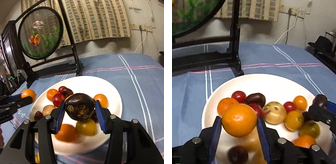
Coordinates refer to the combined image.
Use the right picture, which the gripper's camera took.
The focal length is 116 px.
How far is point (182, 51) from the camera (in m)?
0.42
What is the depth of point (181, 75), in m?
0.32
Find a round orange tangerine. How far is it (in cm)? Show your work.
Pixel: (239, 120)
Endpoints: (223, 112), (254, 128)
Span in pixels = sqrt((254 - 223)^2 + (128 - 112)^2) = 35 px
Actual span: about 3.5 cm
Distance from the camera = focal length * actual span / span in pixels = 116 * 3.5 / 35 = 11.6 cm
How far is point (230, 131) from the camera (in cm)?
10.8
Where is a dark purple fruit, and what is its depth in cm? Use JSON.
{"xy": [255, 99], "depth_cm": 21.1}
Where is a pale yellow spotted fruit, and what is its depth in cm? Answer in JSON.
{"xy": [274, 112], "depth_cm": 19.8}
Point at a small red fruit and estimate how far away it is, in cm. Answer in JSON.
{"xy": [238, 96], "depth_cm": 22.7}
